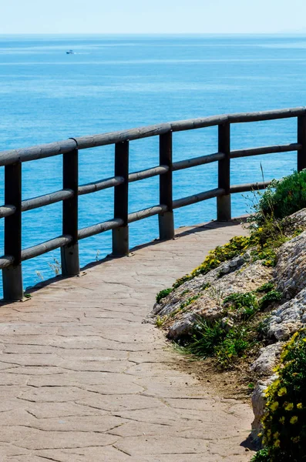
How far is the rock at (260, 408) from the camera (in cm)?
713.9
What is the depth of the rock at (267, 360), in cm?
833.8
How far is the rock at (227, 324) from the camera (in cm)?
943.8
